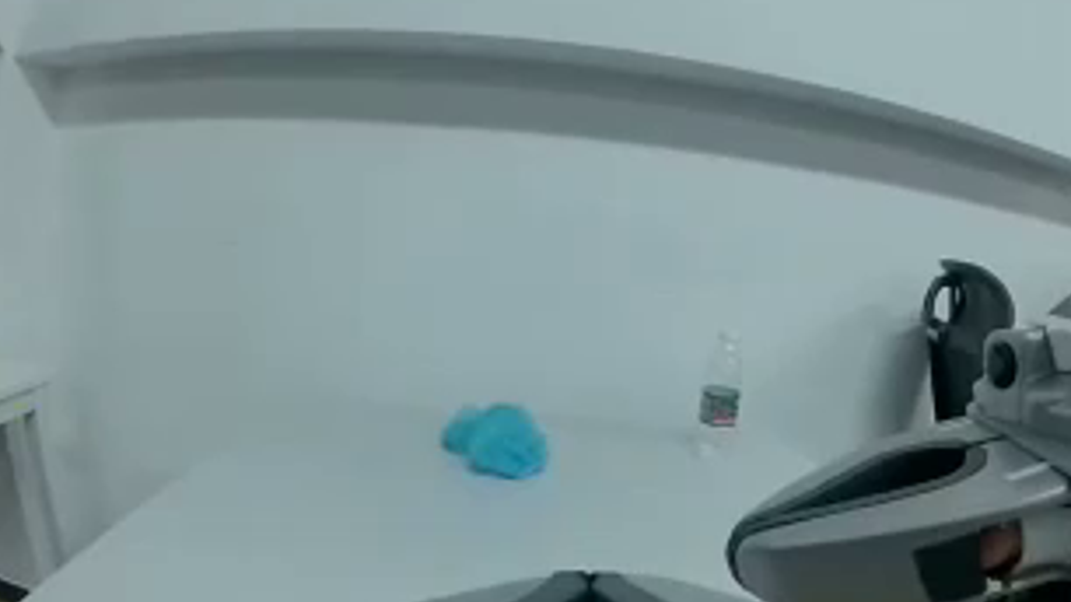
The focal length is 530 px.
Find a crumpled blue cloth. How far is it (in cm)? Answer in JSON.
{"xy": [495, 446], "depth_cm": 74.9}
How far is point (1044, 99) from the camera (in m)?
1.03
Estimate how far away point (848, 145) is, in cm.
114.5
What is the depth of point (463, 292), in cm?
112.4
